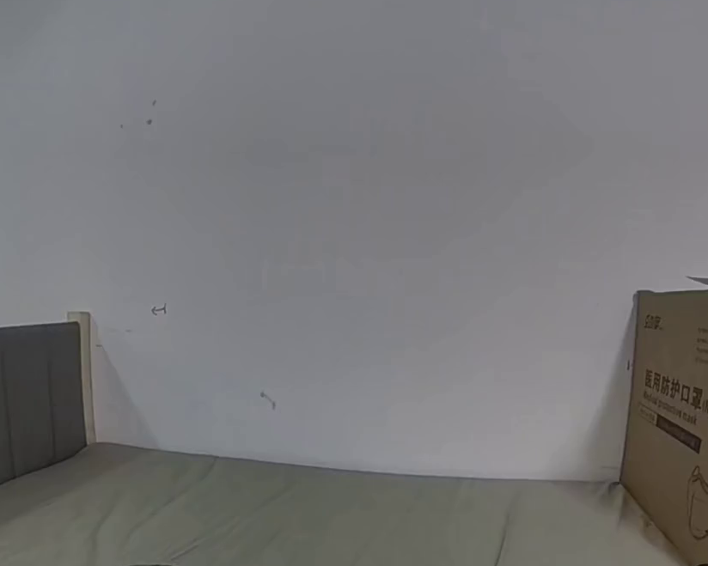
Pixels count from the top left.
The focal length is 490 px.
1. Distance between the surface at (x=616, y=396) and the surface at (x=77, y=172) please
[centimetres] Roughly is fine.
168 cm
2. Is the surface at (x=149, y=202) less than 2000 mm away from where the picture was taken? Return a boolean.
true
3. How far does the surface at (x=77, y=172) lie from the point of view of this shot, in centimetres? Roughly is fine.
138 cm
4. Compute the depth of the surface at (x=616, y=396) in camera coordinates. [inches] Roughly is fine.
42 in
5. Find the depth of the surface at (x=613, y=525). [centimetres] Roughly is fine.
79 cm
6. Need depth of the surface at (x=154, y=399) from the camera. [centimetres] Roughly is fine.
129 cm
